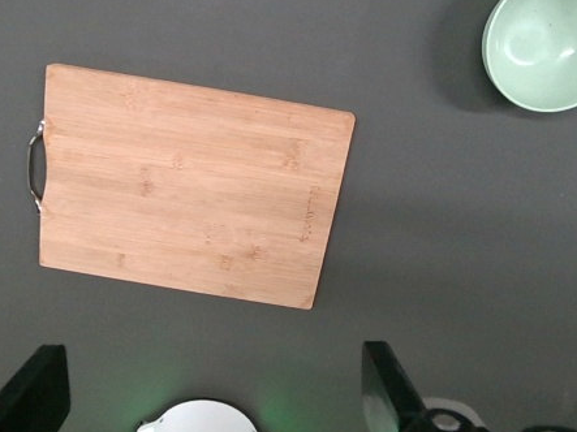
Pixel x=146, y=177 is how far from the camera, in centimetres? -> 55.0
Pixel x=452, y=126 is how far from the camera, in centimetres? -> 55.9
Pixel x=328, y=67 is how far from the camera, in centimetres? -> 53.0
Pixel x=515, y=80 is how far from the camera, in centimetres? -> 52.1
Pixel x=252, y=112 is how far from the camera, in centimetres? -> 53.0
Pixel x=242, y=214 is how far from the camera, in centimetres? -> 57.0
